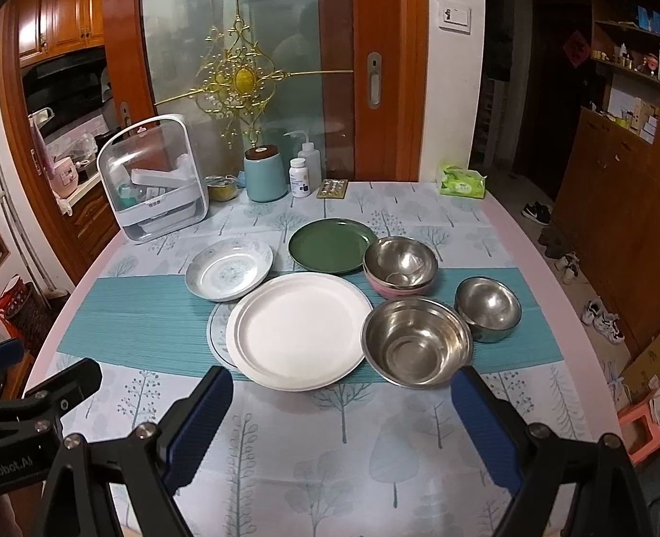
Question: Tell me how far into the scene the large white plate at [299, 331] sits, measured from the camera. Use centimeters.
Answer: 44.8

Question: Tell me how far into the scene the large steel bowl at [417, 341] sits, measured from the camera. Use centimeters.
Answer: 41.2

Question: Tell me how far into the scene the pink bowl at [400, 264] sits, measured from the camera. Use centimeters.
Answer: 49.7

Question: Tell me how far into the scene the green plate at [333, 245] sits, measured from the camera. Use centimeters.
Answer: 60.2

Question: Tell me how far into the scene the patterned shallow dish at [229, 269] sits, measured from the camera. Use centimeters.
Answer: 56.8

